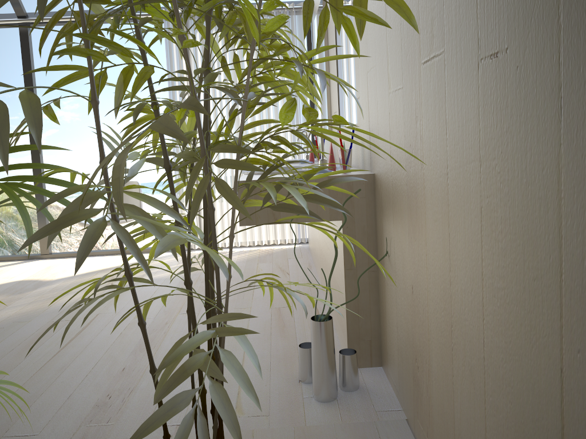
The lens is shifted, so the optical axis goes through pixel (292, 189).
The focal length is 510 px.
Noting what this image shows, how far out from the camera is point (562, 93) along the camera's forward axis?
66cm

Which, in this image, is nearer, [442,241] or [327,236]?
[442,241]

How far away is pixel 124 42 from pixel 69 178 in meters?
4.07

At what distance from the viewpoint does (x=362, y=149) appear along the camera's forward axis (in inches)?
86.5

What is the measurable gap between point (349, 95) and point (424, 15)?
129 centimetres

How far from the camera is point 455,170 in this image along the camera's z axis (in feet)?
3.50

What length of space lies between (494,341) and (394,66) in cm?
91

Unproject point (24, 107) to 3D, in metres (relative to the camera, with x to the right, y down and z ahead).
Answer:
(-0.31, -0.09, 0.58)

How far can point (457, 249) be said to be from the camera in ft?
3.55

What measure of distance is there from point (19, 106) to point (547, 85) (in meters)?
14.6

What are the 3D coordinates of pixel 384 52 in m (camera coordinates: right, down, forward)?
(0.30, -0.45, 1.68)

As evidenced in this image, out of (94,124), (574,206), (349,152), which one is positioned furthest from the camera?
(94,124)

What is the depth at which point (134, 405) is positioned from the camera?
1.82 m

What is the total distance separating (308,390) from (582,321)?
54.4 inches

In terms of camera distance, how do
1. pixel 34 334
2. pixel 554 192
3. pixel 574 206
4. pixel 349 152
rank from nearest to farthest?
pixel 574 206 → pixel 554 192 → pixel 349 152 → pixel 34 334

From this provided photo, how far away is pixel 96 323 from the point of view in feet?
8.91

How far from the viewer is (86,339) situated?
249 cm

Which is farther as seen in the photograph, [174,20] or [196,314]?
[196,314]

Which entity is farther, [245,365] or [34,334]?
[34,334]

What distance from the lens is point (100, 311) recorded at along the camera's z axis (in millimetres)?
2920

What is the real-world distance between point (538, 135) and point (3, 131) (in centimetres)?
69

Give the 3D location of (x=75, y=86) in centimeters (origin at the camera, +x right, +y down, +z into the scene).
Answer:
(-590, -279, 1377)

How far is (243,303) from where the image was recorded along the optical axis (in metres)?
2.94
